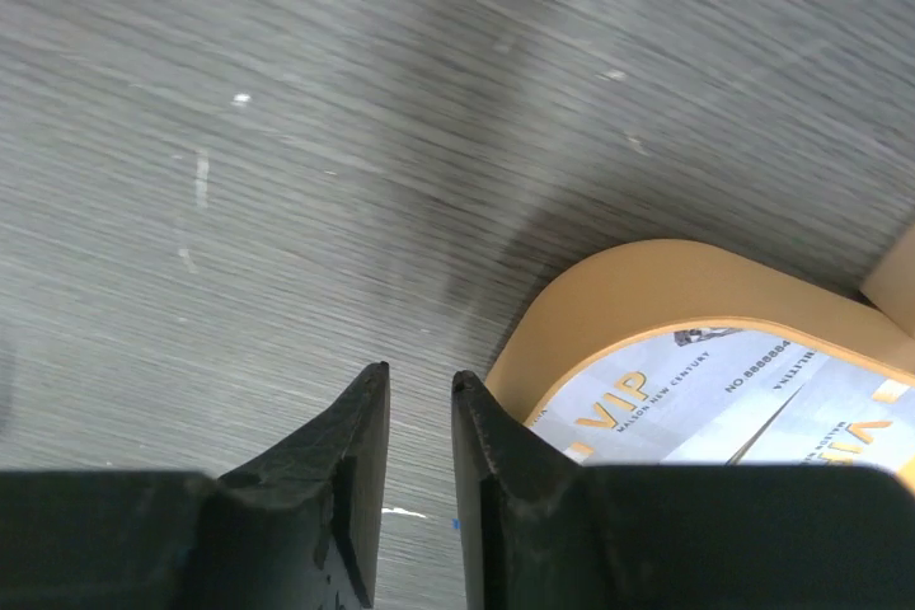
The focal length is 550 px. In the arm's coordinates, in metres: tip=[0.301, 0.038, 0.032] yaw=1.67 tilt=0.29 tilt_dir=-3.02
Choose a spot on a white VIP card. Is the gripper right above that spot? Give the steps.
White VIP card: pixel (860, 420)
Where the gripper would land: (419, 328)
Gap right in the image: about 0.138 m
Gap up in the image: about -0.025 m
Image right, in the arm's axes = (cos(yaw), sin(yaw)) = (cos(1.67), sin(1.67)) = (-0.099, 0.995)
Image up, in the arm's axes = (-sin(yaw), cos(yaw)) = (-0.995, -0.099)
Move = gap right * image right + gap up * image up = 0.138 * (-0.099, 0.995) + (-0.025) * (-0.995, -0.099) = (0.011, 0.140) m
New position = tip + move = (0.301, 0.038) + (0.011, 0.140) = (0.312, 0.178) m
Distance to move = sqrt(0.011^2 + 0.140^2) = 0.140 m
Lined up (within 0.02 m)? 0.140 >= 0.02, so no
